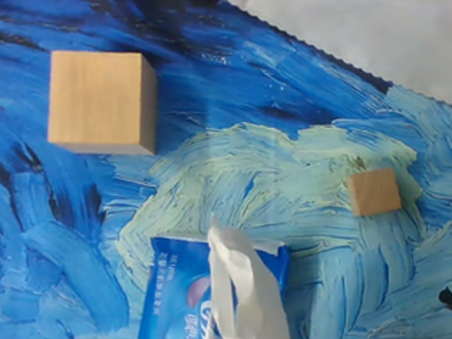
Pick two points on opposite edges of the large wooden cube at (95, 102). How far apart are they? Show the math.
True size ~ 6.7 cm
Opposite edges: (50, 102), (155, 102)
Size in the image = 155 - 50 = 105 px
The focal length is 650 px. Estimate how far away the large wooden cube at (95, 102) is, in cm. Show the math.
Distance from the camera = focal length * true size / size in the image = 650 * 6.7 / 105 = 41.5 cm
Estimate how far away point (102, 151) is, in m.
0.437
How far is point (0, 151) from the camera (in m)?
0.459
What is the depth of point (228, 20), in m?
0.470
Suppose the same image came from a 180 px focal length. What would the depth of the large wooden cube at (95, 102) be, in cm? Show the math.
Distance from the camera = focal length * true size / size in the image = 180 * 6.7 / 105 = 11.5 cm
